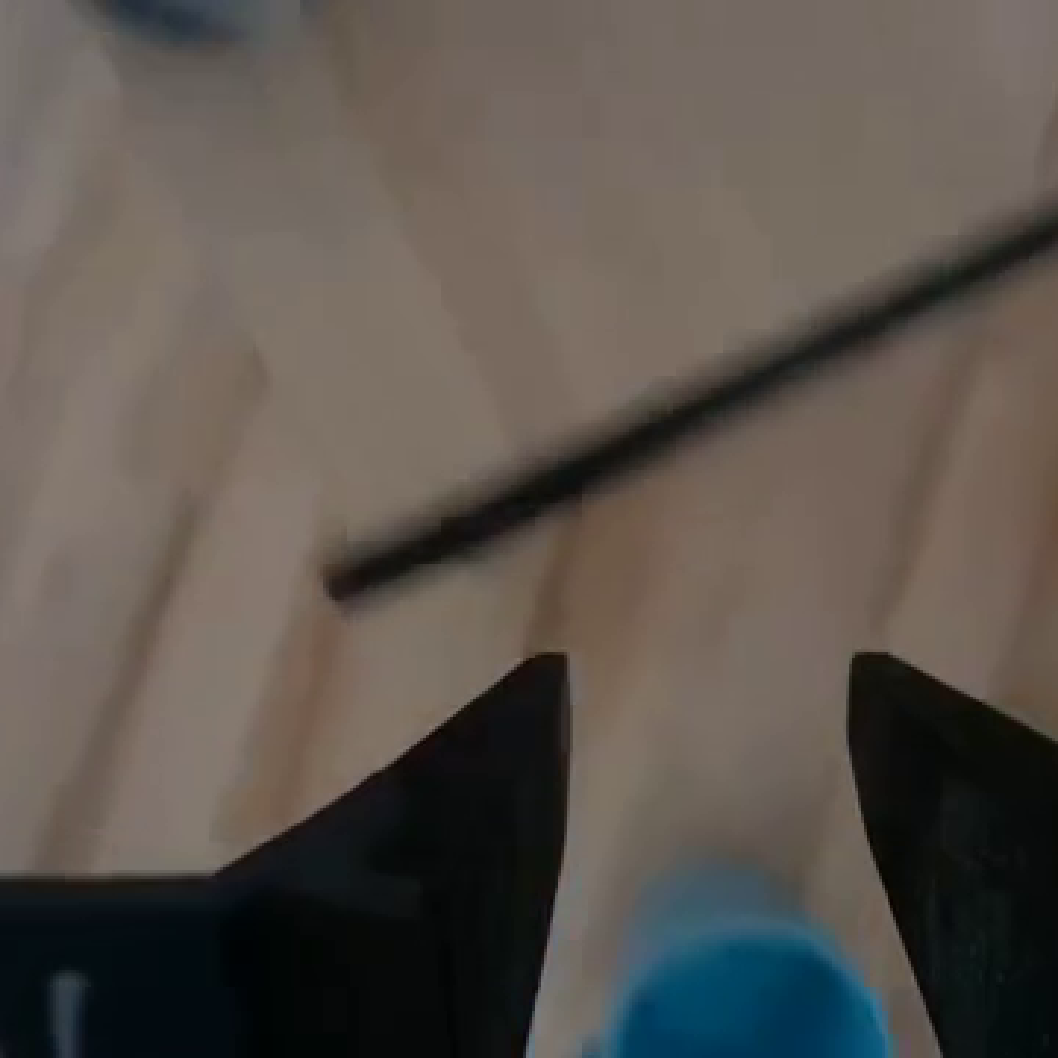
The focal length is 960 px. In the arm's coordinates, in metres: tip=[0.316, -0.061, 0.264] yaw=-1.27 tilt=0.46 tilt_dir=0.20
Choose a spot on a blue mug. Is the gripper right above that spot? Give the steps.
Blue mug: pixel (750, 985)
Going straight down, the gripper lands at: (632, 659)
Error right in the image ≈ 0.040 m
Error up in the image ≈ -0.115 m
Image right, in the arm's axes = (cos(yaw), sin(yaw)) = (cos(-1.27), sin(-1.27)) = (0.296, -0.955)
Image up, in the arm's axes = (-sin(yaw), cos(yaw)) = (0.955, 0.296)
Move = error right * image right + error up * image up = 0.040 * (0.296, -0.955) + (-0.115) * (0.955, 0.296) = (-0.098, -0.072) m
New position = tip + move = (0.316, -0.061) + (-0.098, -0.072) = (0.218, -0.133) m
Distance to move = sqrt((-0.098)^2 + (-0.072)^2) = 0.122 m
Lined up (within 0.02 m)? 0.122 >= 0.02, so no
